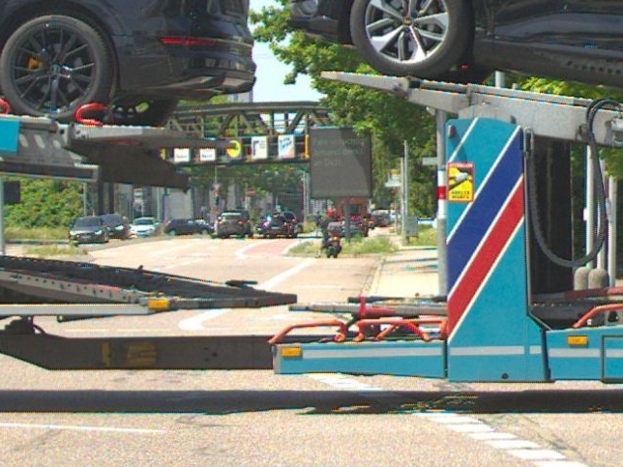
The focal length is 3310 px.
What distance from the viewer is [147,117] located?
70.5ft

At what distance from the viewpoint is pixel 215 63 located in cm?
2155

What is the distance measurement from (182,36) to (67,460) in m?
4.68

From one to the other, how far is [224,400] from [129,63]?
2496 millimetres

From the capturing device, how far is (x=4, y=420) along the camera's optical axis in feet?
68.4

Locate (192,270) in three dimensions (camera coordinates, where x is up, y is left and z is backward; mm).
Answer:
(-259, 847, -23487)

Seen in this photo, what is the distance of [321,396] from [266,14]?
9.49 ft

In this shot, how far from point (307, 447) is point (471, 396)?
4.43 metres

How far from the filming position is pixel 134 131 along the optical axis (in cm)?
2131

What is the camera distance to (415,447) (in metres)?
18.2

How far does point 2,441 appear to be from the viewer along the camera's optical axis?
62.4 ft

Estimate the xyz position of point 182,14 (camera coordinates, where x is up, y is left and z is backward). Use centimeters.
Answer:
(143, 85, -2189)

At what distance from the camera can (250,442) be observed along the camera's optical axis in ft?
62.0

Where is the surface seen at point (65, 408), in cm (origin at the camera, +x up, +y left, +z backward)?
(-114, 161, -2180)

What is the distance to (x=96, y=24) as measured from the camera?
21764 mm

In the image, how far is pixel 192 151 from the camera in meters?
23.6
